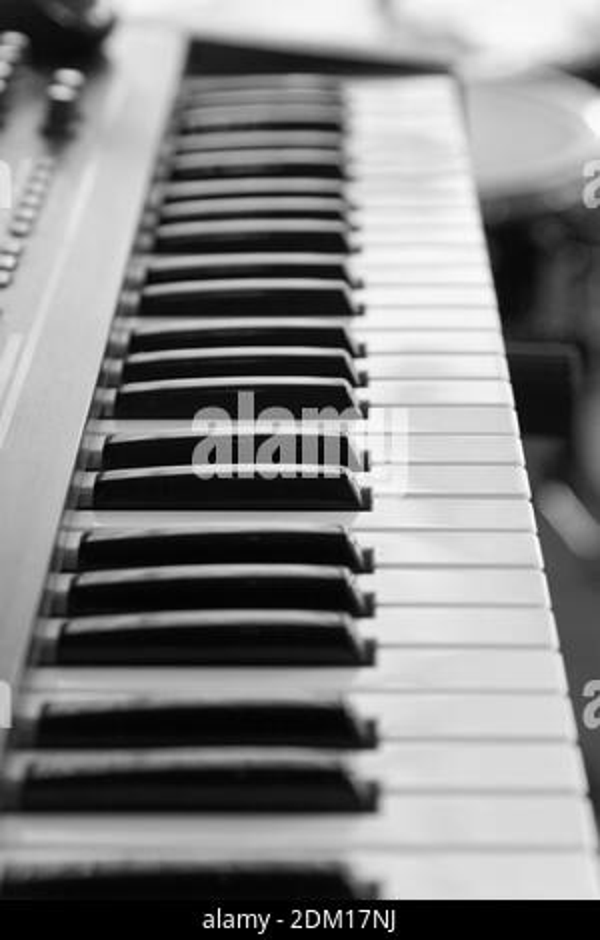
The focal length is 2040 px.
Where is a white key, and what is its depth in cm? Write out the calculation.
Pixel: (341, 829)
Edge pixels: (1, 833), (589, 825)
Size in pixels = √((589 - 1)² + (833 - 825)²) = 588 px
Physical size ≈ 13.8 cm
Distance = focal length × physical size / size in pixels = 2040 × 13.8 / 588 = 47.9 cm
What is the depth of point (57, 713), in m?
0.50
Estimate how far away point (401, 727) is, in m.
0.50
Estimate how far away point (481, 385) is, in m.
0.65
